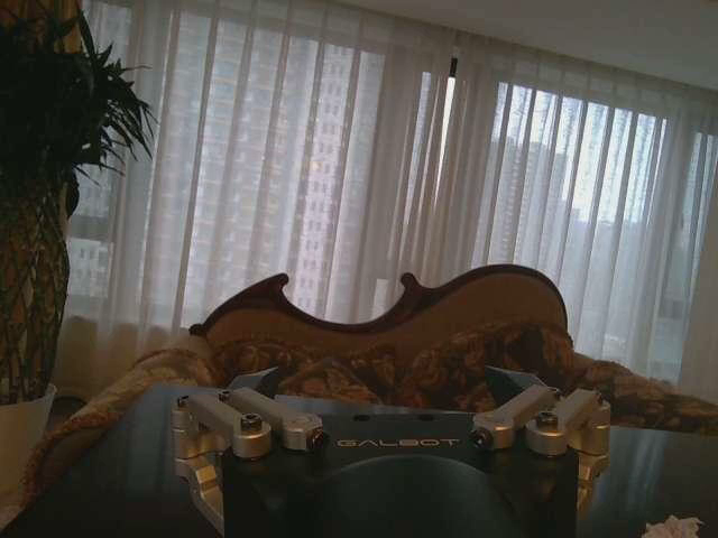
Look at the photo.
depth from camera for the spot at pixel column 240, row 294 1.860 m from the camera.
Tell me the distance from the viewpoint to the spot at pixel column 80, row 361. Roughly 2.335 m from the viewpoint.
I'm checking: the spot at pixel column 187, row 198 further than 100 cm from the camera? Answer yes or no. yes
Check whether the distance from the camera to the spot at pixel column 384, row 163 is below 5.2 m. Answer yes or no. yes
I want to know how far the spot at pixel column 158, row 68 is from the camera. Approximately 2.292 m.
